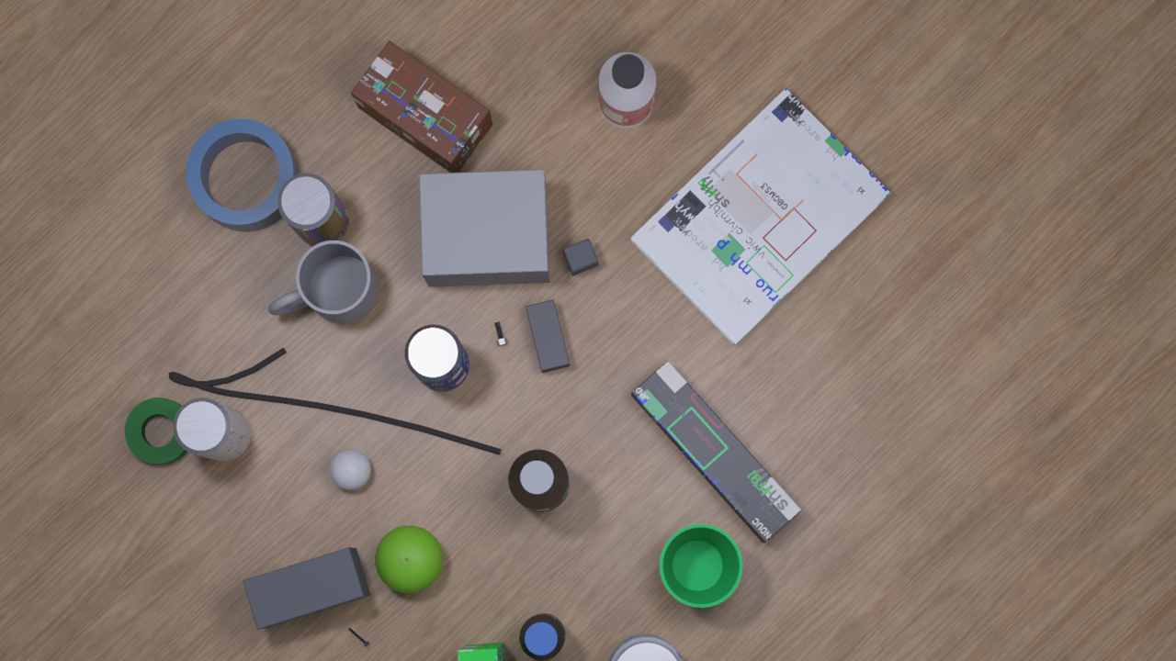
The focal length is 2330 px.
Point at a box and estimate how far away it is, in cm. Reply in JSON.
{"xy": [422, 107], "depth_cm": 222.6}
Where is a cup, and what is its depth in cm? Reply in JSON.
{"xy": [701, 565], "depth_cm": 225.3}
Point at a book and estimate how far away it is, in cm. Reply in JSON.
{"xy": [760, 217], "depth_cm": 227.3}
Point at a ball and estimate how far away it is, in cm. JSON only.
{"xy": [350, 469], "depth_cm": 222.7}
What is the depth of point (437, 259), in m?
2.194
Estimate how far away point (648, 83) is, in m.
2.185
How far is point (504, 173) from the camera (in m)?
2.202
